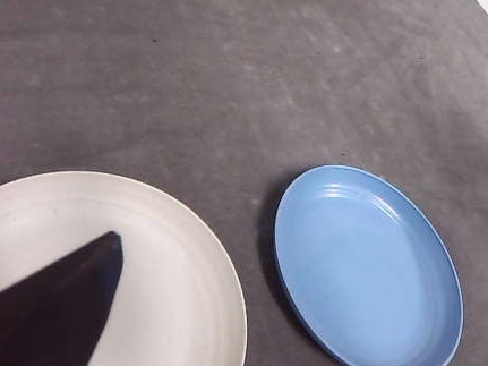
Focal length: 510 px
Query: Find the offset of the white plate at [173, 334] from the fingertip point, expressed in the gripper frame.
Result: The fingertips need to go 9.6 cm to the left, 18.8 cm down and 17.2 cm forward.
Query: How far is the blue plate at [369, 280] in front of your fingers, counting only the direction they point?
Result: Looks like 28.4 cm.
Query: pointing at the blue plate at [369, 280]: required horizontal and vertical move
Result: 4.9 cm to the right and 23.1 cm down in the gripper's own frame.
